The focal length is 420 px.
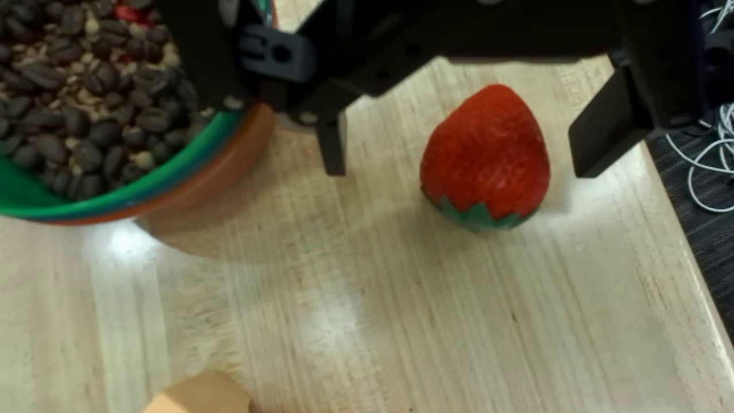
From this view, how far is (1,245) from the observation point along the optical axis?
18.6cm

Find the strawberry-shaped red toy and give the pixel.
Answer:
(487, 158)

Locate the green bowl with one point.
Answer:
(18, 190)
